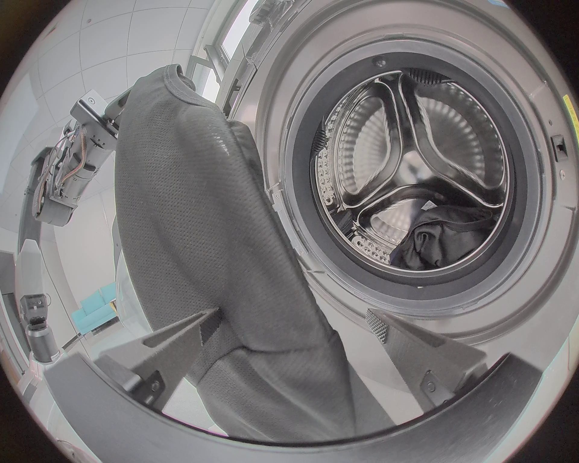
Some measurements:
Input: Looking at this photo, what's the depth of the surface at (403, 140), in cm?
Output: Depth: 28.9 cm.
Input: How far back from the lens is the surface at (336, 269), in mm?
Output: The depth is 251 mm.
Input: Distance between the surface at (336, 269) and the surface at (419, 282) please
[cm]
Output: 14.0 cm
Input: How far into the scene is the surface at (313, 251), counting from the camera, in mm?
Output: About 269 mm.
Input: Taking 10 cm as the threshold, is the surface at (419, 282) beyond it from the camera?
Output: yep
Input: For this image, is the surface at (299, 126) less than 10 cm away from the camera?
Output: nope
